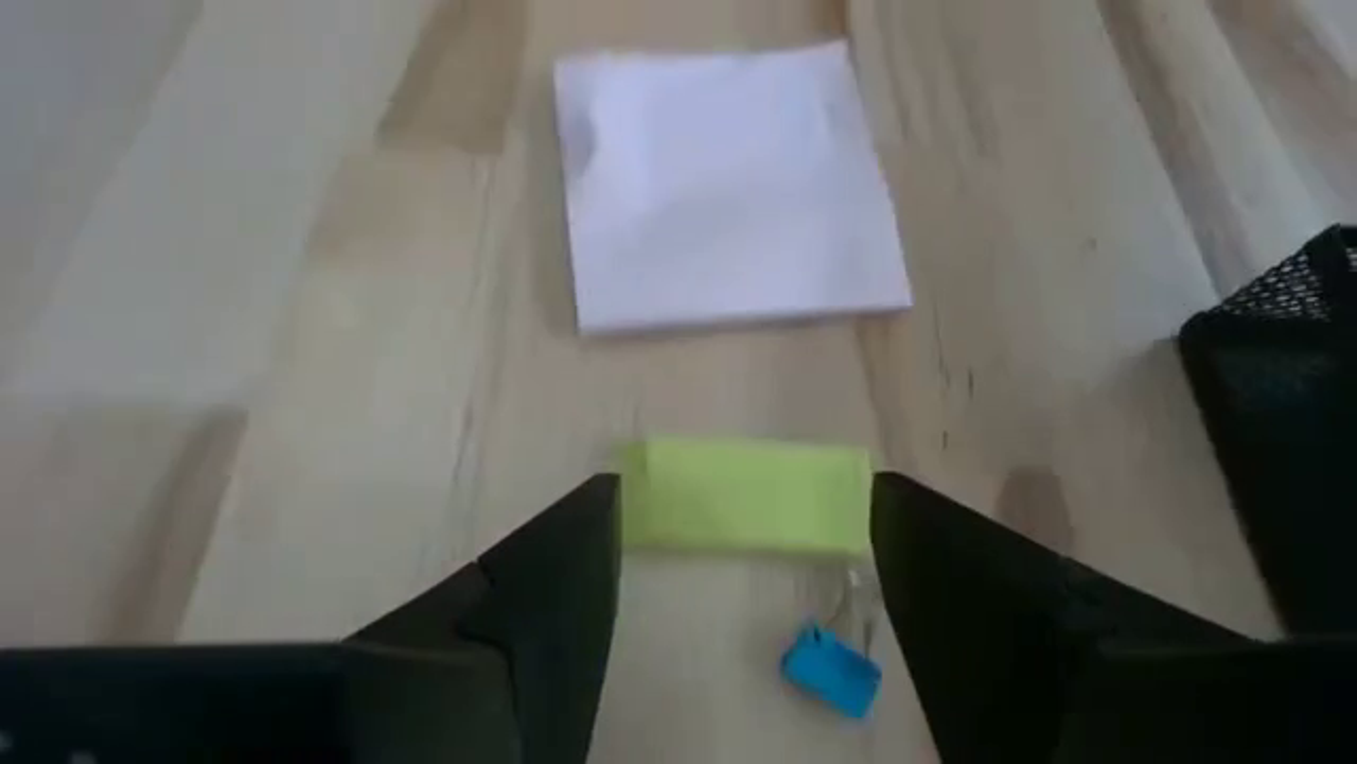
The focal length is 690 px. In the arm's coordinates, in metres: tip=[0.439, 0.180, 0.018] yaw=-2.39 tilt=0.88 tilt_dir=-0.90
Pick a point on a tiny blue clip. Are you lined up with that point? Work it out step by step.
Tiny blue clip: at (830, 667)
Spot straight below the gripper: (739, 536)
Error right in the picture ≈ 0.014 m
Error up in the picture ≈ -0.023 m
Picture right, in the arm's axes = (cos(yaw), sin(yaw)) = (cos(-2.39), sin(-2.39)) = (-0.731, -0.683)
Picture up, in the arm's axes = (-sin(yaw), cos(yaw)) = (0.683, -0.731)
Move = error right × picture right + error up × picture up = 0.014 × (-0.731, -0.683) + (-0.023) × (0.683, -0.731) = (-0.026, 0.007) m
New position = tip + move = (0.439, 0.180) + (-0.026, 0.007) = (0.413, 0.187) m
Distance to move = √((-0.026)² + 0.007²) = 0.027 m
Lined up (within 0.02 m)? 0.027 ≥ 0.02, so no
